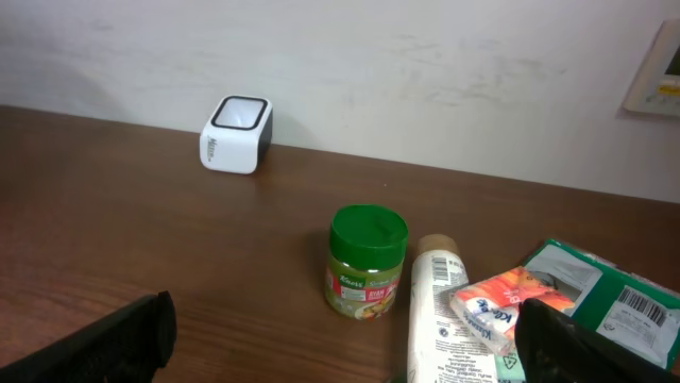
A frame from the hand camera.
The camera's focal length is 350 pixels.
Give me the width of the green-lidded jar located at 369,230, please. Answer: About 6.2 centimetres
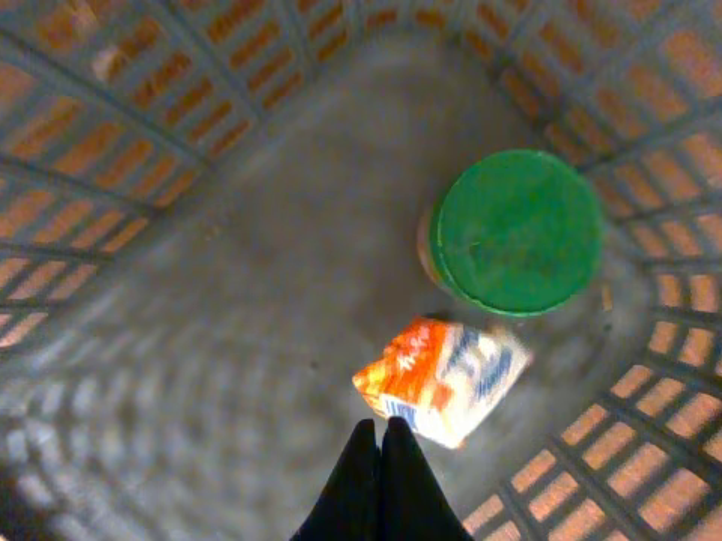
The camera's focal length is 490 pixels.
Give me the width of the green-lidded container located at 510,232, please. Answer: About 6.1 centimetres
